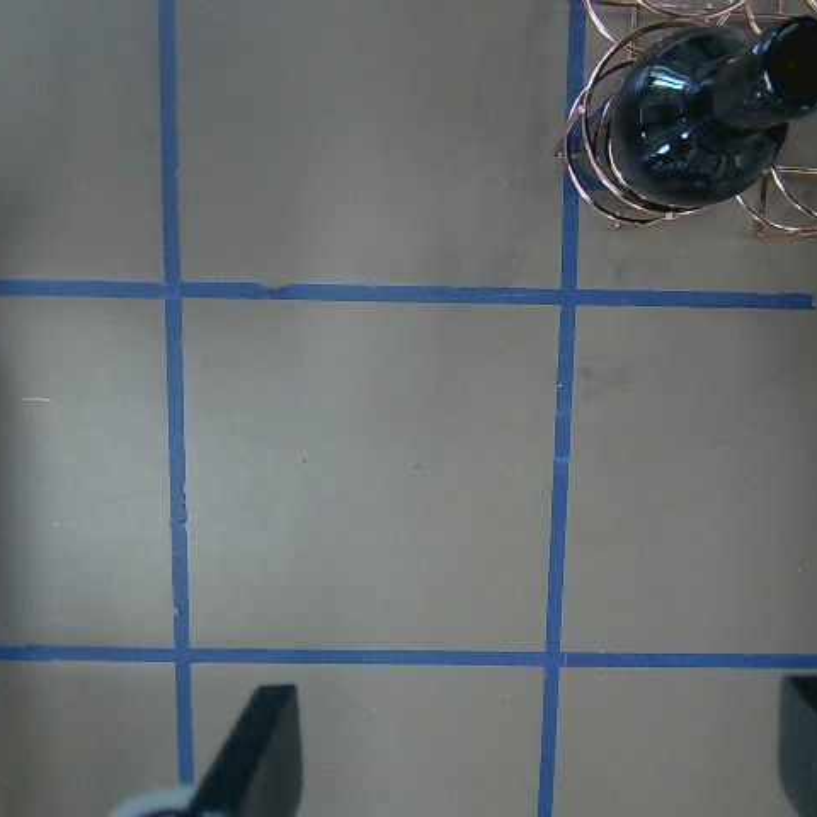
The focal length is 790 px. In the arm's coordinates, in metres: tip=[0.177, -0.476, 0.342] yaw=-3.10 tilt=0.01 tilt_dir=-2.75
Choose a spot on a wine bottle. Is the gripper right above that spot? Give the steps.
Wine bottle: pixel (703, 106)
Going straight down, the gripper lands at: (491, 451)
Error right in the image ≈ 0.076 m
Error up in the image ≈ 0.156 m
Image right, in the arm's axes = (cos(yaw), sin(yaw)) = (cos(-3.10), sin(-3.10)) = (-0.999, -0.042)
Image up, in the arm's axes = (-sin(yaw), cos(yaw)) = (0.042, -0.999)
Move = error right * image right + error up * image up = 0.076 * (-0.999, -0.042) + 0.156 * (0.042, -0.999) = (-0.069, -0.159) m
Goal = tip + move = (0.177, -0.476) + (-0.069, -0.159) = (0.108, -0.635) m
Length of the move = sqrt((-0.069)^2 + (-0.159)^2) = 0.173 m
Lined up (within 0.02 m)? 0.173 >= 0.02, so no
